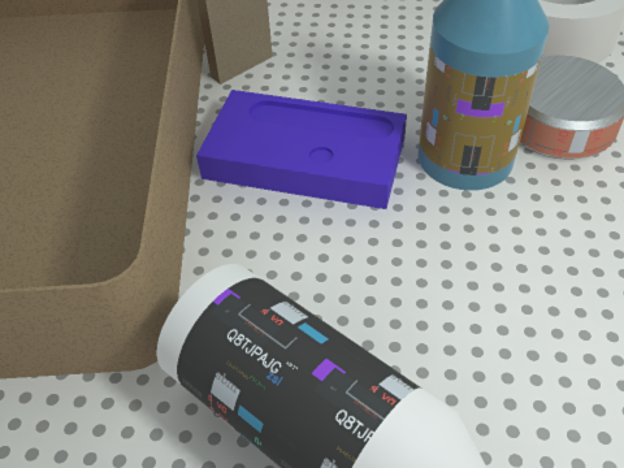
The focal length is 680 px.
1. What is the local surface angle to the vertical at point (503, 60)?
approximately 1 degree
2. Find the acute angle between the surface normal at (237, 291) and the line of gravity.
approximately 15 degrees
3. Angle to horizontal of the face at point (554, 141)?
approximately 90 degrees
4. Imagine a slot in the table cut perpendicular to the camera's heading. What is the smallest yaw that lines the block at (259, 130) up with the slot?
approximately 15 degrees
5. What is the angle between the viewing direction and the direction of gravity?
approximately 41 degrees
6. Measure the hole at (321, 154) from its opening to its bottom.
approximately 3 mm
